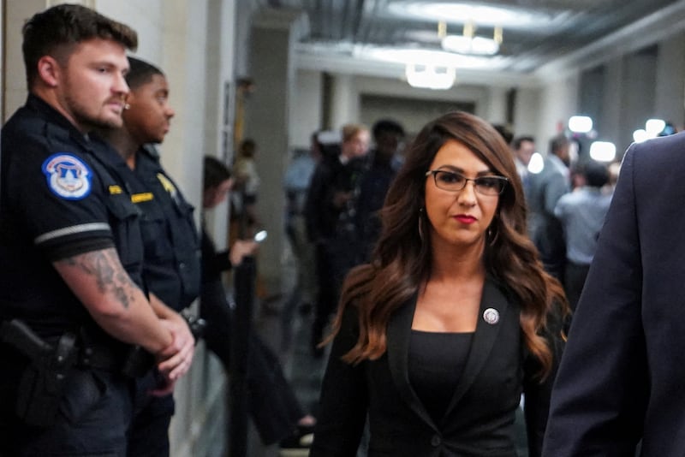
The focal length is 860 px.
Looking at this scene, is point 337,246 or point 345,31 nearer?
point 337,246

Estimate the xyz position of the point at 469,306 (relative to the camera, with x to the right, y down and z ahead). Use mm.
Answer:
(284, 175, 1928)

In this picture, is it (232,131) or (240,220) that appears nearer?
(232,131)

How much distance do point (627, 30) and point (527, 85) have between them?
5.79 metres

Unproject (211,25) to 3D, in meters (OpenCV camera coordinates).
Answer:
(-0.76, -1.18, 5.02)

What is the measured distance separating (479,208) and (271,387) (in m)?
2.18

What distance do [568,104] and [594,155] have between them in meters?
2.75

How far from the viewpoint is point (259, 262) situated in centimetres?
1091

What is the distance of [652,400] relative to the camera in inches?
42.5

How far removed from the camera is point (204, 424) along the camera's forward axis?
15.1ft

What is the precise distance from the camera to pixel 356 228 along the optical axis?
579 cm

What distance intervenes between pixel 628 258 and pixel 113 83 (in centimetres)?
149

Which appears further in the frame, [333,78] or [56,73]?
[333,78]

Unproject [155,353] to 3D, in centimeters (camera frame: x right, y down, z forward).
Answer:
(-48, 32, 222)

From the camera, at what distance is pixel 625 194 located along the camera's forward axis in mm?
1117

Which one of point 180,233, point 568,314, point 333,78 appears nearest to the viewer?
point 568,314

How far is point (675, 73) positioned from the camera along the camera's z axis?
1134 cm

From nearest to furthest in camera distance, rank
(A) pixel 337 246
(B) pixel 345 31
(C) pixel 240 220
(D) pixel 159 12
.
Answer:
(D) pixel 159 12
(A) pixel 337 246
(C) pixel 240 220
(B) pixel 345 31

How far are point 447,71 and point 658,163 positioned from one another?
14370 millimetres

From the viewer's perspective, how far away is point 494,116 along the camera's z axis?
61.3 feet

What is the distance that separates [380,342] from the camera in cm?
186

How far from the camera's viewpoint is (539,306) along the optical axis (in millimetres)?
1921

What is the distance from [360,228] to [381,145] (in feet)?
1.92
